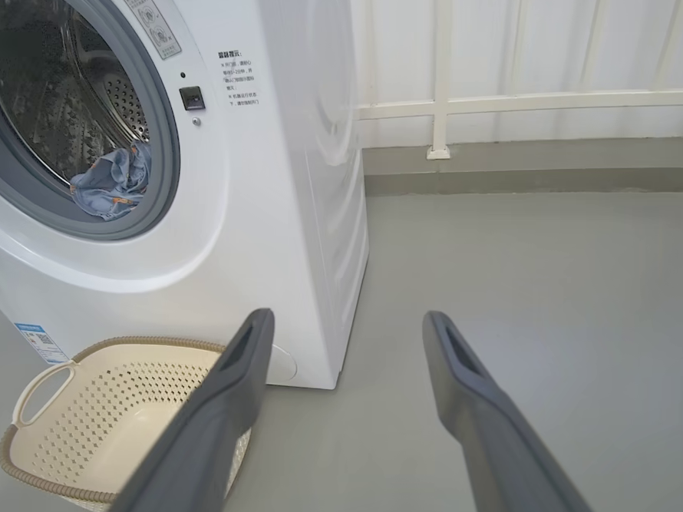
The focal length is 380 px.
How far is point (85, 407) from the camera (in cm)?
54.3
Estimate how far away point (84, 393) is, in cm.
54.2
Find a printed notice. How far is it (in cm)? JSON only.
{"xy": [235, 64], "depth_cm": 32.5}
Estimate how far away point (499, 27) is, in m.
0.90
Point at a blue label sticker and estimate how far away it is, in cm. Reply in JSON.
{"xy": [31, 331], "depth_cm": 63.3}
